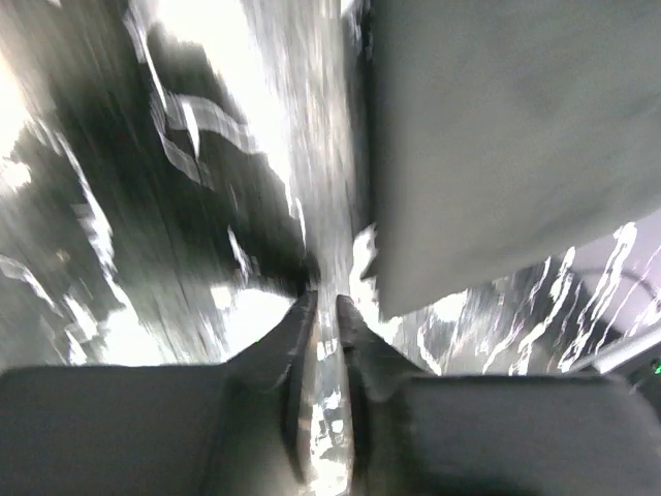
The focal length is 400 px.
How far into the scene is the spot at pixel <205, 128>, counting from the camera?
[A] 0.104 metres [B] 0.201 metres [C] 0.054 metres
A
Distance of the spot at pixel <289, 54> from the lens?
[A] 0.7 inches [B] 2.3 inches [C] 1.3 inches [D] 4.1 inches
D
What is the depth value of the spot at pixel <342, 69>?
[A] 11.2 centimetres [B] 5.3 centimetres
A
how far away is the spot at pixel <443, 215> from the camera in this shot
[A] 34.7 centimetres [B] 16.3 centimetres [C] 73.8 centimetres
B
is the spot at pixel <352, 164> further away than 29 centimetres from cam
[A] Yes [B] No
B
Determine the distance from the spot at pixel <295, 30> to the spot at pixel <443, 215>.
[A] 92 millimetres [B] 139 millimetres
A
